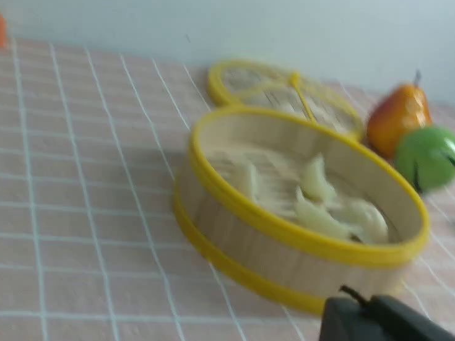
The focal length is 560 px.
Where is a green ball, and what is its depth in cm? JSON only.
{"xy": [429, 153], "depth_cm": 63.5}
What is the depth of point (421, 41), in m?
0.89
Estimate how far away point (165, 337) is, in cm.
38.2
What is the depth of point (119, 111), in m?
0.64
